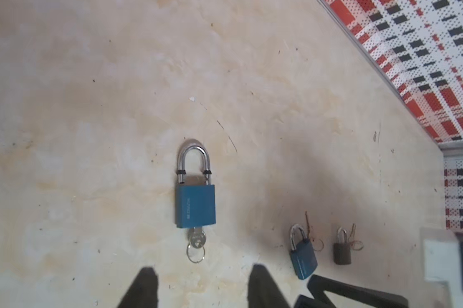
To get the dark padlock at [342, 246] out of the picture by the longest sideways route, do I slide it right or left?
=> left
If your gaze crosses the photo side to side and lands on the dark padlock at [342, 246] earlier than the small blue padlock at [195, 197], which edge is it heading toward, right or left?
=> left
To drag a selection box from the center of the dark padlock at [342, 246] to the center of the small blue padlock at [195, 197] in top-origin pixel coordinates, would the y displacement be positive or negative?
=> negative
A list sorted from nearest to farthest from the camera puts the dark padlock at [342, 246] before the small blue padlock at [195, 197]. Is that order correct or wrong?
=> wrong
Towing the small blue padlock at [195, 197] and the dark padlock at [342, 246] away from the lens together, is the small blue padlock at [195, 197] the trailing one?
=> yes
